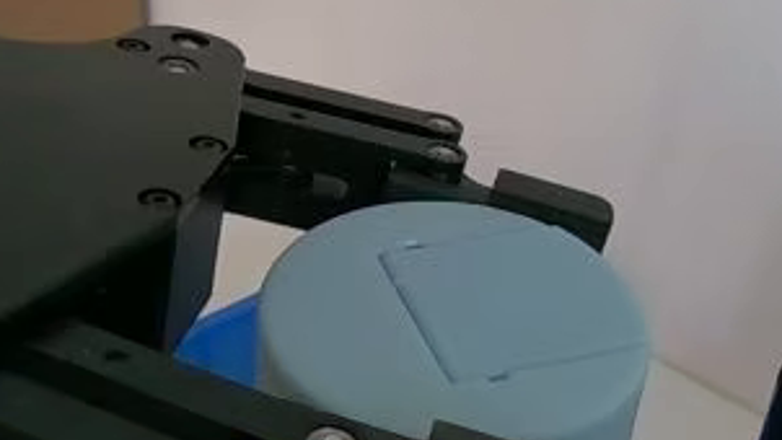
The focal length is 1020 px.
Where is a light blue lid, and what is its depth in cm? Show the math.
Position in the image: (405, 314)
Endpoints: (267, 278), (645, 369)
Span in pixels = √((645 − 267)² + (369 − 278)²) = 389 px
True span ≈ 4.5 cm
Distance from the camera = focal length × true span ÷ span in pixels = 1020 × 4.5 ÷ 389 = 11.8 cm
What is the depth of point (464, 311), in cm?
11.7
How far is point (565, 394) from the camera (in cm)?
10.9
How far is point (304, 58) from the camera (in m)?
0.740
